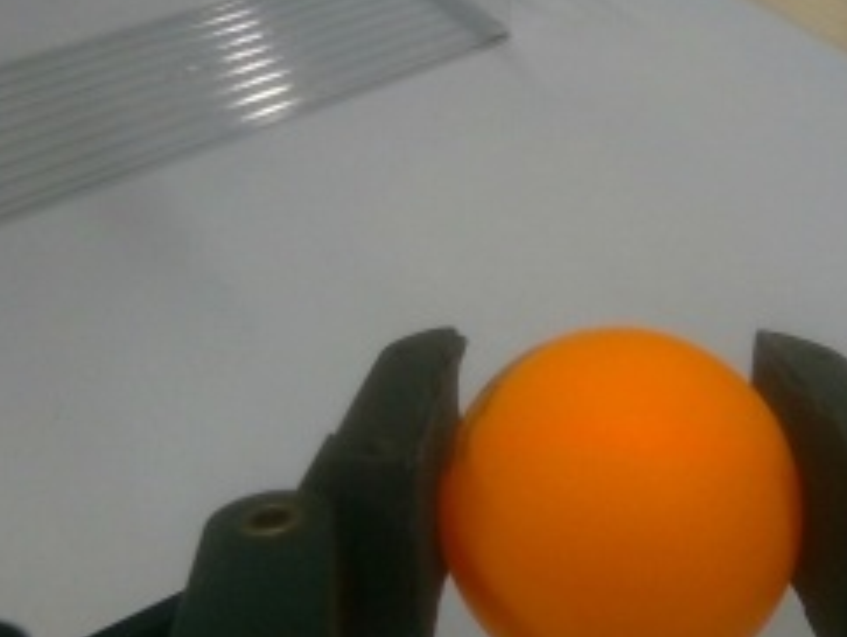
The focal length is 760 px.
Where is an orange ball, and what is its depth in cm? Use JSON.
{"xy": [621, 516], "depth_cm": 6.8}
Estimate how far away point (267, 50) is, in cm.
30.2
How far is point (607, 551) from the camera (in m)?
0.07
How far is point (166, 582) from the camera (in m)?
0.17
